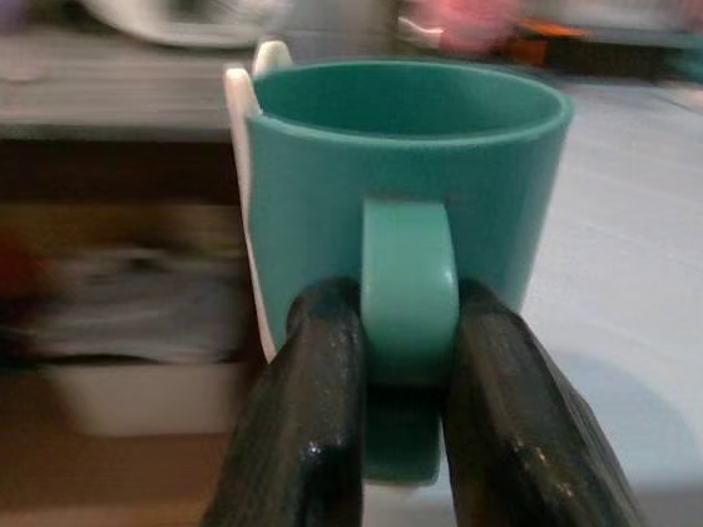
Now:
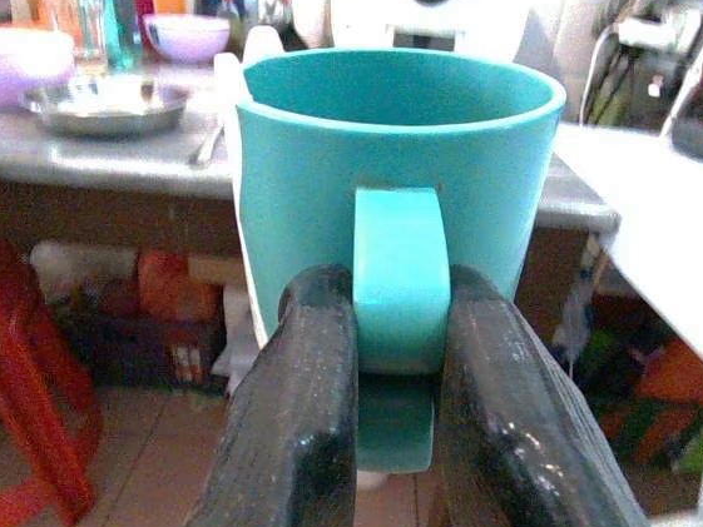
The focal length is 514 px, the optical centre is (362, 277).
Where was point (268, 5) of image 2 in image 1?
out of view
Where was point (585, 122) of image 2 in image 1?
hidden
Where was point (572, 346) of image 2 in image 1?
hidden
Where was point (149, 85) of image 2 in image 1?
out of view
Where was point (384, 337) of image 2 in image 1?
moved
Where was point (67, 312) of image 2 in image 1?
out of view
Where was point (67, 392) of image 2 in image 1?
out of view
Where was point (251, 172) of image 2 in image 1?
on the gripper
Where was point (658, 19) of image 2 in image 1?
out of view
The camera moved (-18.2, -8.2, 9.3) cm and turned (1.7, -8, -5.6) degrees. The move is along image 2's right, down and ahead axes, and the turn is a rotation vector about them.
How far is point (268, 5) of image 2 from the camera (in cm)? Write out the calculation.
Same point in image 1: out of view, so can't triangulate
Depth ≈ 94.8 cm
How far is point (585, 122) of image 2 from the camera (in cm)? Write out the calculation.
Same point in image 1: hidden, so can't triangulate
Depth ≈ 91.7 cm
